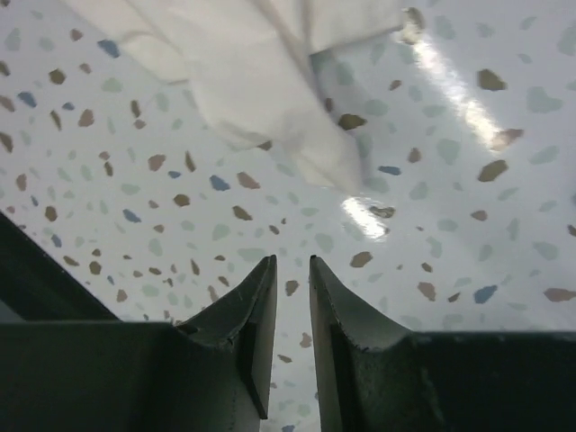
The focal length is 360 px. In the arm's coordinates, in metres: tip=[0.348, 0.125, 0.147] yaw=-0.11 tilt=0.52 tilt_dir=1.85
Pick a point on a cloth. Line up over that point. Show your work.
Cloth: at (240, 51)
Going straight down, the gripper lands at: (331, 180)
Offset right in the image ≈ -0.061 m
Offset up in the image ≈ 0.088 m
Image right, in the arm's axes = (cos(yaw), sin(yaw)) = (cos(-0.11), sin(-0.11)) = (0.994, -0.110)
Image up, in the arm's axes = (-sin(yaw), cos(yaw)) = (0.110, 0.994)
Move = offset right * image right + offset up * image up = -0.061 * (0.994, -0.110) + 0.088 * (0.110, 0.994) = (-0.051, 0.094) m
Goal = tip + move = (0.348, 0.125) + (-0.051, 0.094) = (0.297, 0.219) m
Distance to move = sqrt((-0.051)^2 + 0.094^2) = 0.107 m
Lined up before the move (within 0.02 m)? 0.107 >= 0.02, so no
